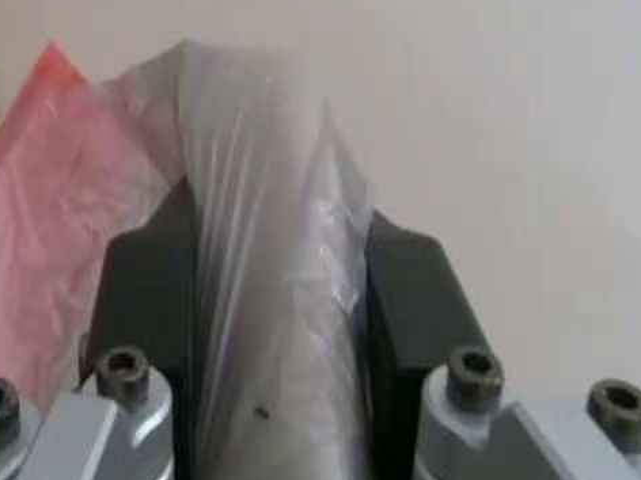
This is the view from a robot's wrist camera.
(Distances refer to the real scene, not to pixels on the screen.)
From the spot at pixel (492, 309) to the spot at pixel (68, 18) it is 61.8 cm.
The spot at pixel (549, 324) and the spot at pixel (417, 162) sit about 27.7 cm from each other.
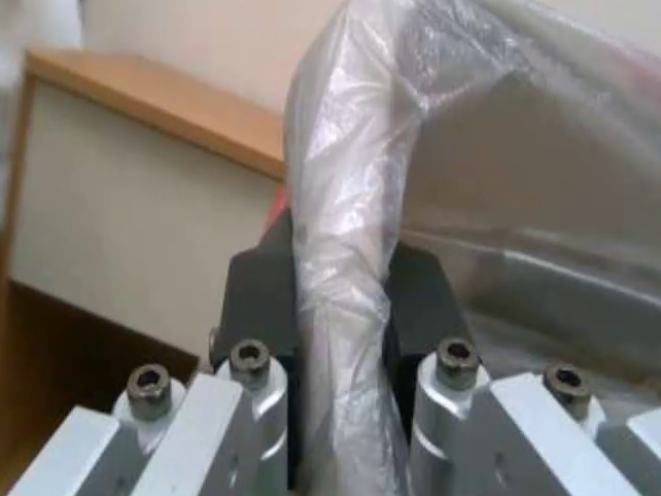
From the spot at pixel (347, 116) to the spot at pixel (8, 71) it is 54.8 cm.
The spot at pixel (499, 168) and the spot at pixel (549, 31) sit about 3.0 cm from each other.
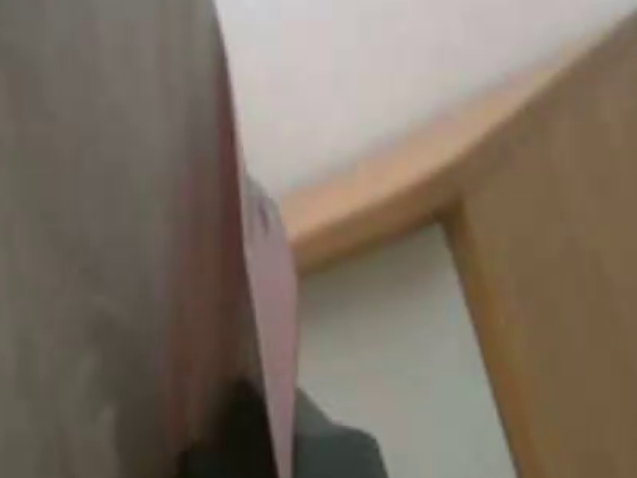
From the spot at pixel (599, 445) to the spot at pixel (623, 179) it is 14.8 cm.
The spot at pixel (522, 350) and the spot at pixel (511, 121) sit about 8.6 cm from each other.
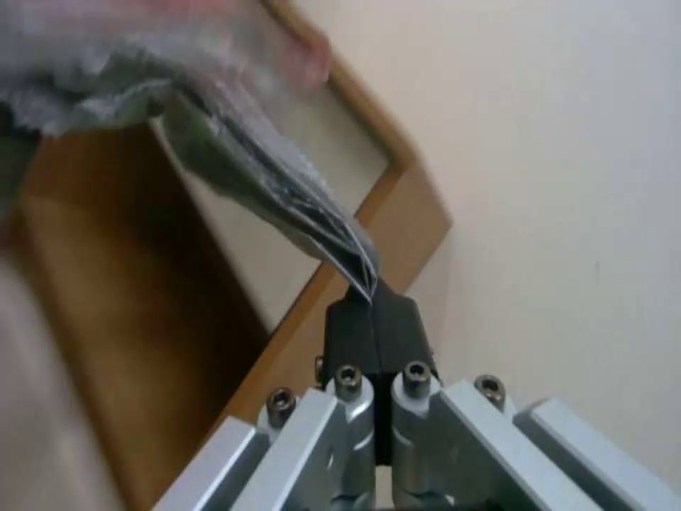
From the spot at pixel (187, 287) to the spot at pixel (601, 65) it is 71.2 cm.
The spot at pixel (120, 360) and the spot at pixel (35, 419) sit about 9.5 cm from each other.
